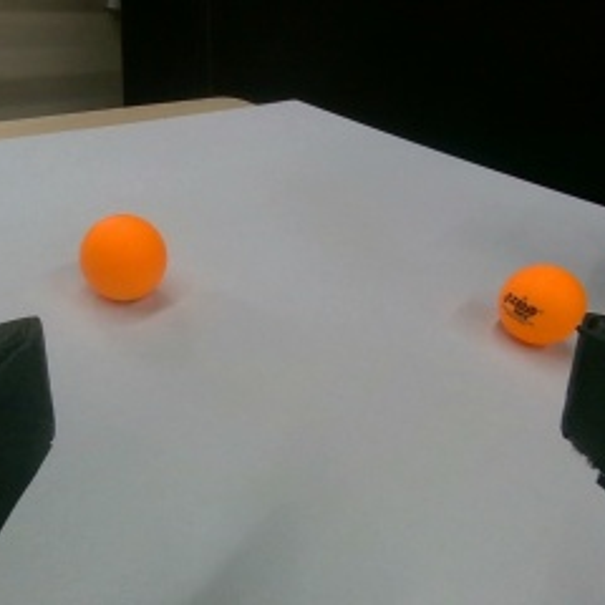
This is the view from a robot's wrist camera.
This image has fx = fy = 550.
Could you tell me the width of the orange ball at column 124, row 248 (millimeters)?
36 mm, roughly.
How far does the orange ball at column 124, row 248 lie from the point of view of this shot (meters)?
Maybe 0.240 m.
